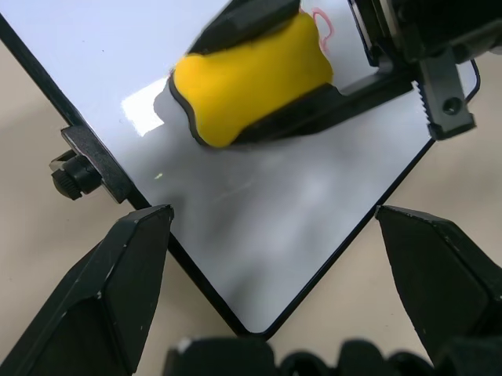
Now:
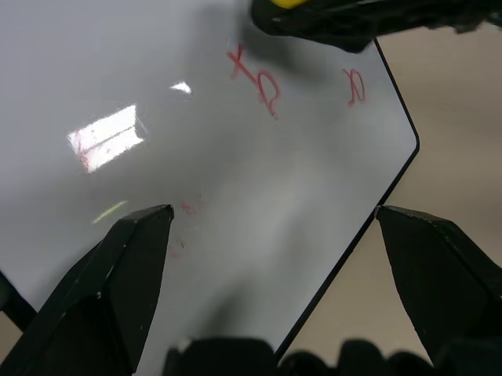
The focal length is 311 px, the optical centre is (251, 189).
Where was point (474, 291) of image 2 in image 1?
on the gripper
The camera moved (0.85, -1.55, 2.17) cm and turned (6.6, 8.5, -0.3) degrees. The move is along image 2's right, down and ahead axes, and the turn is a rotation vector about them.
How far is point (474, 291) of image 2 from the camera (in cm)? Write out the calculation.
In image 1: it moves with the camera, so can't triangulate
Depth by eye: about 6.2 cm
